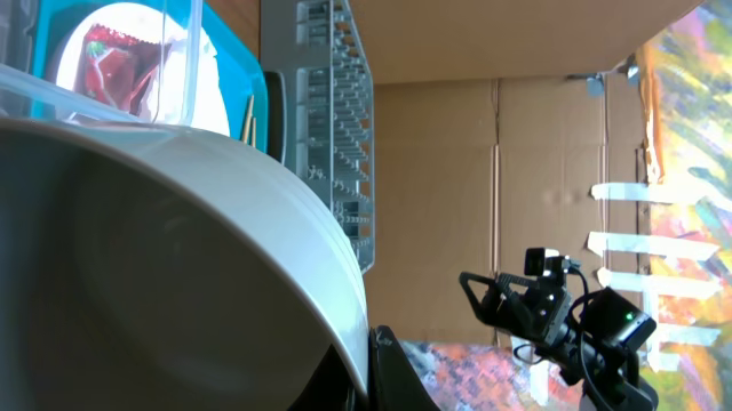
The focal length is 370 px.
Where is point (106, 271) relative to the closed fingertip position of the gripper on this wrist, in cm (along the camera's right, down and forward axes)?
(-8.3, -1.3, 2.4)

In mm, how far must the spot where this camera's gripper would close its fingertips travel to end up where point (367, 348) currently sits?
20

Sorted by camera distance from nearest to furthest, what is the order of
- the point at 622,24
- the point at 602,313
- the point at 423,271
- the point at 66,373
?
the point at 66,373, the point at 602,313, the point at 622,24, the point at 423,271

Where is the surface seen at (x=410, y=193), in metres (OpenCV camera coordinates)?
(0.130, -0.041, 1.143)

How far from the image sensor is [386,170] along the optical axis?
3.766 ft

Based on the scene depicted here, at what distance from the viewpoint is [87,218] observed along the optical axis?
10.8 cm

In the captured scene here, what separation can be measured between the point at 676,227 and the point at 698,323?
294 mm

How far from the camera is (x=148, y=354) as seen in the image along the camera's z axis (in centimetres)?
12.8

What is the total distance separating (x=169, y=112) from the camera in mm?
175

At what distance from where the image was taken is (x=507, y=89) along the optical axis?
115.8cm

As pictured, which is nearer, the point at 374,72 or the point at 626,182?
the point at 374,72

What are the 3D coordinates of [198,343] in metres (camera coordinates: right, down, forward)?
(-0.059, 0.048, 0.130)

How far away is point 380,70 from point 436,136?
274 mm

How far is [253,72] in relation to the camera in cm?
46.6

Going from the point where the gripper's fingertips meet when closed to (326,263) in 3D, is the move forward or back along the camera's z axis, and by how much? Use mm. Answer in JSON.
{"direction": "back", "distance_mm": 18}

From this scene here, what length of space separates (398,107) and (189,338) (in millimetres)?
1103

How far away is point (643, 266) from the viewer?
111.8cm

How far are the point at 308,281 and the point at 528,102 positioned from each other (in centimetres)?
125.0

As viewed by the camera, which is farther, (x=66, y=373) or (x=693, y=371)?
(x=693, y=371)

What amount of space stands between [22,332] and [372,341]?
101 millimetres

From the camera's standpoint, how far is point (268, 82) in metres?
0.51

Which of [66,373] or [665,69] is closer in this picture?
[66,373]

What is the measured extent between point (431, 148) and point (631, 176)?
0.62 meters

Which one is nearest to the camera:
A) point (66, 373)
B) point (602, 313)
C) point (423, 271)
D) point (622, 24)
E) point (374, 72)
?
point (66, 373)

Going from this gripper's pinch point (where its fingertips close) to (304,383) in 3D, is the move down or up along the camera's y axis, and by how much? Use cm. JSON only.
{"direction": "down", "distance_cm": 2.6}

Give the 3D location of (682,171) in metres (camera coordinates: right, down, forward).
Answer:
(0.969, -0.108, 1.130)

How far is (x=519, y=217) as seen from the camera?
1134 mm
